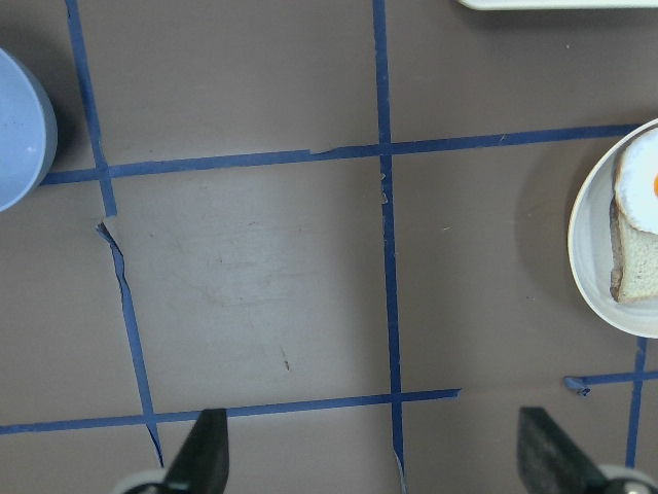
Alignment to the plate at pixel (x=588, y=237), two components please: lateral and vertical. Measure in mm. Positive means right and down.

(213, -40)

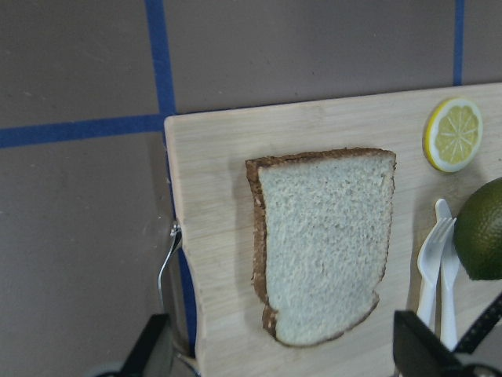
Alignment to the bread at pixel (x=323, y=203), two components please: lateral and vertical. Measure in mm. Use signs: + is right and down.

(35, -40)

